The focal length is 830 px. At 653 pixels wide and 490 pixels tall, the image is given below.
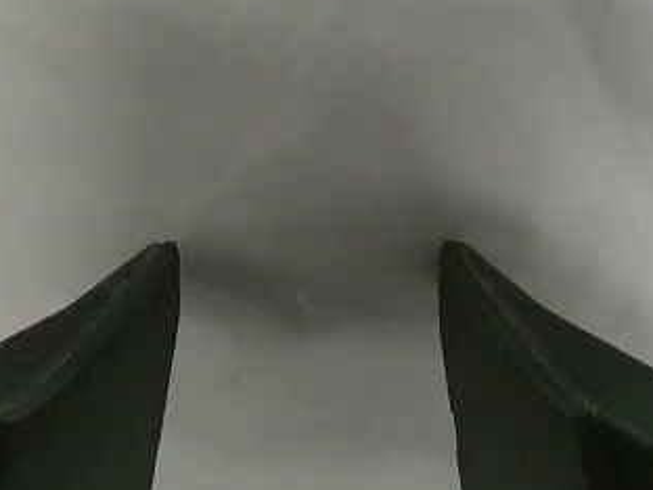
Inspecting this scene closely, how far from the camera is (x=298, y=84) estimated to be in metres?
0.135

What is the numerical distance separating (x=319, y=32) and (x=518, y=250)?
0.053 meters

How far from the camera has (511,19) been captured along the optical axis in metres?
0.126

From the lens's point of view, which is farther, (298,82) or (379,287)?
(379,287)

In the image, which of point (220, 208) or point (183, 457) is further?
point (183, 457)

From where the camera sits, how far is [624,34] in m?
0.126

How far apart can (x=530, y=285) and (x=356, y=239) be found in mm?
33

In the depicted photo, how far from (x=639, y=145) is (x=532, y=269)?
0.096 ft

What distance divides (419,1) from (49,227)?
0.264 ft

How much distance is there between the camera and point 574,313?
15.4 cm

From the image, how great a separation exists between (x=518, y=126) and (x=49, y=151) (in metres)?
0.082

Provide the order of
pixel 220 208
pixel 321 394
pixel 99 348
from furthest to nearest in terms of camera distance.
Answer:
pixel 321 394, pixel 220 208, pixel 99 348

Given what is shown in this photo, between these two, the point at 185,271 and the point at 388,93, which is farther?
the point at 185,271

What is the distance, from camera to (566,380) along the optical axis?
0.087m

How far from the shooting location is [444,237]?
148mm

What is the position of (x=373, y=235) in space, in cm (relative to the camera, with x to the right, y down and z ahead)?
(0.8, -0.2, 15.0)

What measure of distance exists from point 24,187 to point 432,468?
101 mm

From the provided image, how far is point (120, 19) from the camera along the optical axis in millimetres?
132

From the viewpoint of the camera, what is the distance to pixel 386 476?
181 millimetres

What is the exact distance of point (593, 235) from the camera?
0.146m

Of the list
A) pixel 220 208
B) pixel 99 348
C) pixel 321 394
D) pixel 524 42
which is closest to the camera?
pixel 99 348

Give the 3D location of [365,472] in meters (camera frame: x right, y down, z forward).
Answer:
(0.008, 0.048, 0.181)

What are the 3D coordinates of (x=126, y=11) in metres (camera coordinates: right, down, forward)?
(-0.033, -0.038, 0.131)
